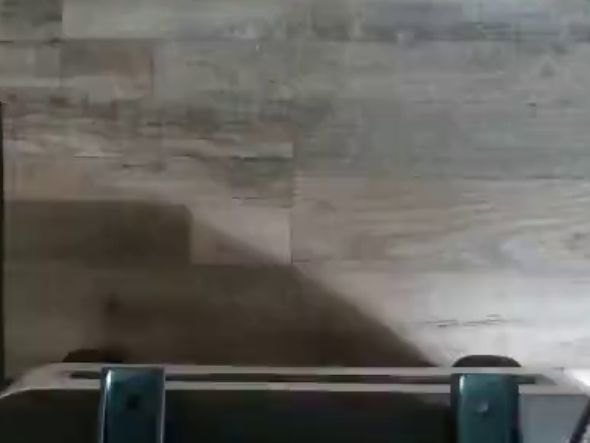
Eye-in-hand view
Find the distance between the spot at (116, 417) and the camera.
595 millimeters.
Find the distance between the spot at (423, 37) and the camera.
962 millimeters.
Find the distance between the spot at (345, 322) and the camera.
967 millimeters.
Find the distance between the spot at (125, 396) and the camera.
595 millimeters.
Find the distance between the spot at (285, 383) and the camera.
662 millimeters.
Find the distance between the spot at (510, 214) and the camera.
971 millimeters.
